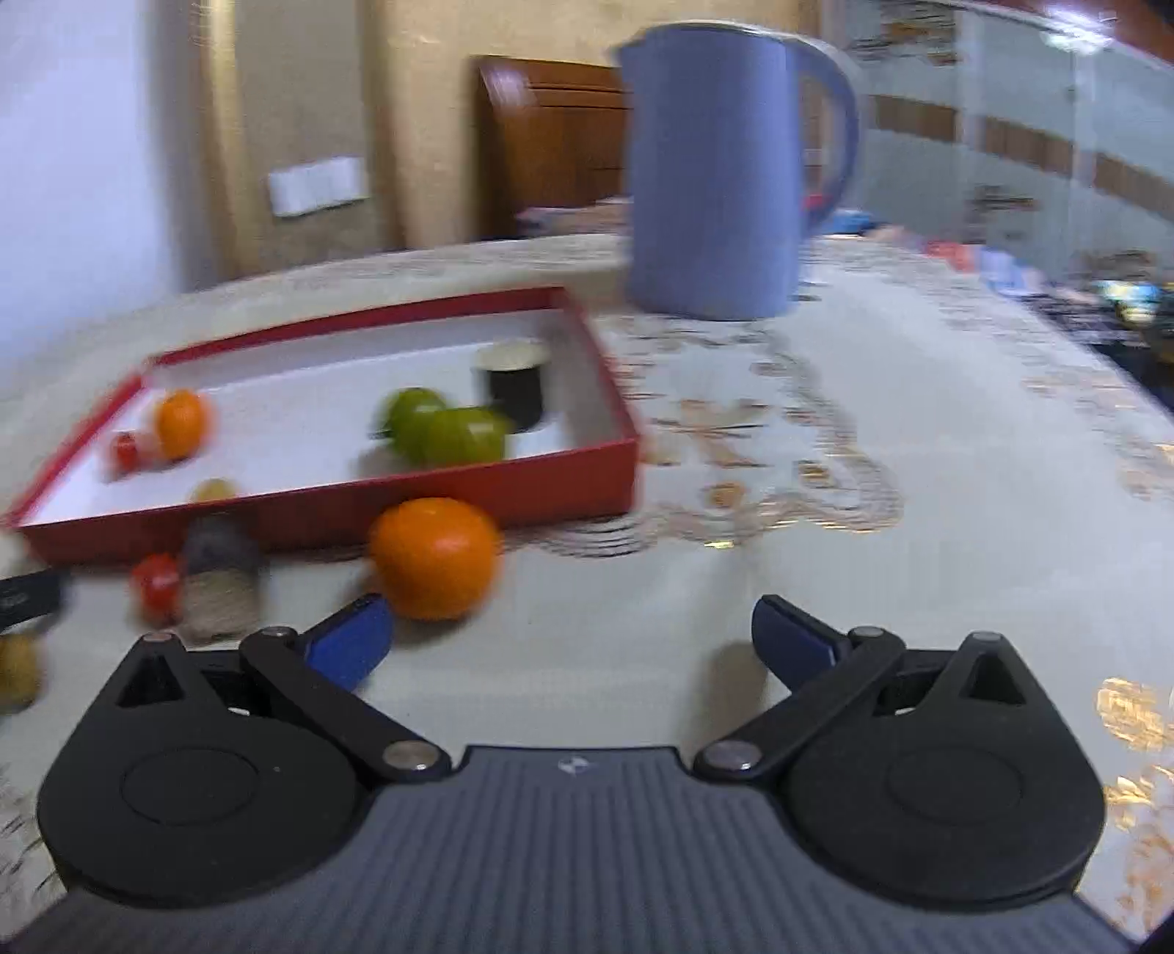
> What's the orange at x=434, y=548's width? Roughly is fine.
0.04 m.
> Length of the straight line joining the blue kettle at x=723, y=220 and the orange at x=434, y=548? Roughly is fine.
0.32 m.
> How far into the scene is the red tray, counting from the camera? Roughly is fine.
0.31 m.
> How far does the camera sit from the orange at x=434, y=548? Roughly is fine.
0.16 m.
> Report the depth value at the blue kettle. Roughly is fine.
0.36 m.
